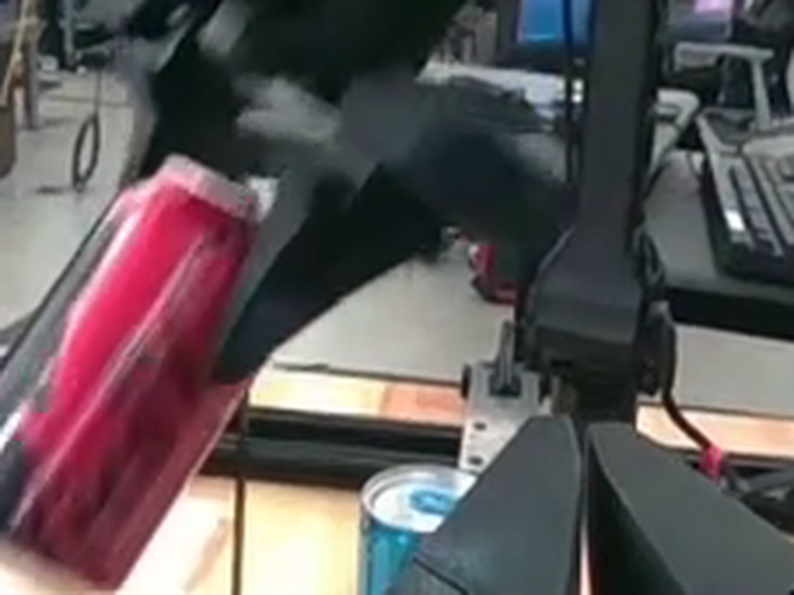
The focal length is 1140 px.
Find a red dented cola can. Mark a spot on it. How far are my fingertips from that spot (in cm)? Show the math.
Where the fingertips would meet: at (583, 467), depth ≈ 11.0 cm
Red dented cola can: at (75, 453), depth ≈ 31.1 cm
Ahead = object depth − fingertip depth = 31.1 − 11.0 = 20.1 cm
Right of the fingertips ≈ -12.1 cm
Down from the fingertips ≈ 3.2 cm
Straight-line distance = √(ahead² + right² + down²) = √(20.1² + (-12.1)² + 3.2²) = 23.7 cm
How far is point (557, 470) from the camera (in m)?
0.091
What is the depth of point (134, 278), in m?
0.322
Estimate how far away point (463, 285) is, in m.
3.761
